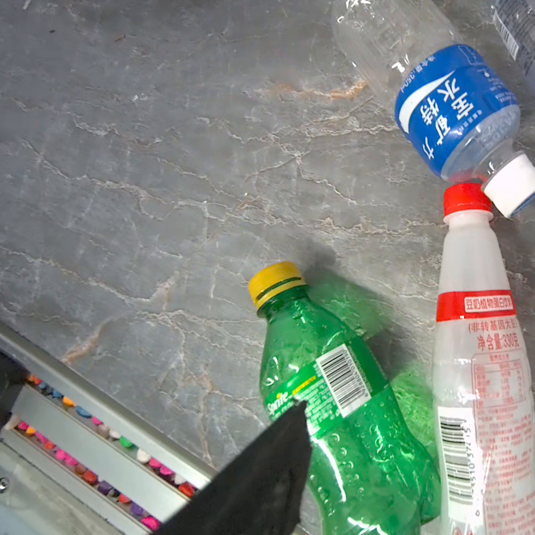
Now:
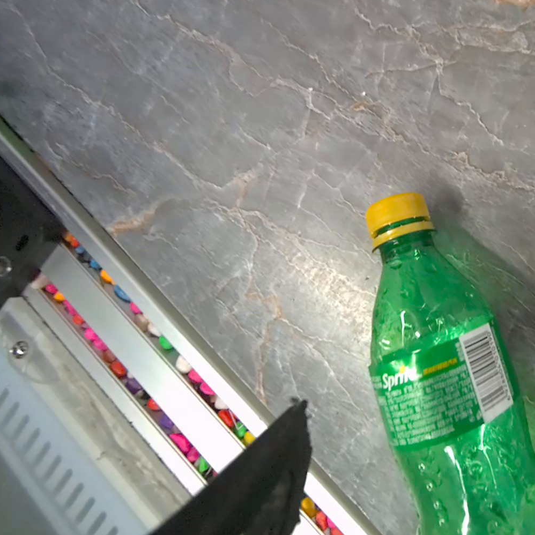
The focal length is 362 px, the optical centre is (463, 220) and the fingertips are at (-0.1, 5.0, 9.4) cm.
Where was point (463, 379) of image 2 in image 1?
[322, 389]
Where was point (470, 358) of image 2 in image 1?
[327, 373]
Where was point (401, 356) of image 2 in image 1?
[278, 387]
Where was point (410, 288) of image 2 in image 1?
[282, 335]
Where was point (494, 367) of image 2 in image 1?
[350, 375]
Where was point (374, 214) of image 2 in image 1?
[253, 286]
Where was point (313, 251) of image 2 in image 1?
[229, 329]
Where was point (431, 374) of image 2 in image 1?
[298, 393]
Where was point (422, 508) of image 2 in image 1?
[314, 497]
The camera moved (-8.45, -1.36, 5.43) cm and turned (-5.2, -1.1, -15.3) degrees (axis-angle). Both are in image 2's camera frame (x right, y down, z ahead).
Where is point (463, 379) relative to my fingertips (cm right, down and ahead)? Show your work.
Match in image 1: (322, 389)
Lens distortion: small
Corrected for the turn = (322, 389) rotated by (5.2, 1.1, 15.3) degrees = (301, 310)
Shift in x = 301 - 463 = -162 px
Pixels from centre = 301 - 463 = -162 px
Depth = (focal length × move right - pixels from centre × move ahead) / shift = (362 × (-8.45) - (-162) × 5.43) / (-162) = (-3058.9 - (-879.66)) / (-162) = -2179.24 / (-162) = 13.5 cm
Right of the camera ≈ 0.0 cm
Down from the camera ≈ 5.6 cm
Offset = (right, down, depth) - fingertips = (0.0, 5.6, 13.5) - (-0.1, 5.0, 9.4) = (0.1, 0.6, 4.1) cm
Is that point where the fingertips would close? no
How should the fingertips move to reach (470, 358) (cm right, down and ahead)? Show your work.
Match in image 1: (327, 373)
Lens distortion: small
Corrected for the turn = (327, 373) rotated by (5.2, 1.1, 15.3) degrees = (309, 297)
Shift in x = 309 - 470 = -161 px
Pixels from centre = 309 - 463 = -154 px
Depth = (focal length × move right - pixels from centre × move ahead) / shift = (362 × (-8.45) - (-154) × 5.43) / (-161) = (-3058.9 - (-836.22)) / (-161) = -2222.68 / (-161) = 13.8 cm
Right of the camera ≈ 0.3 cm
Down from the camera ≈ 5.0 cm
Offset = (right, down, depth) - fingertips = (0.3, 5.0, 13.8) - (-0.1, 5.0, 9.4) = (0.4, 0.0, 4.4) cm
Is that point where the fingertips would close? no
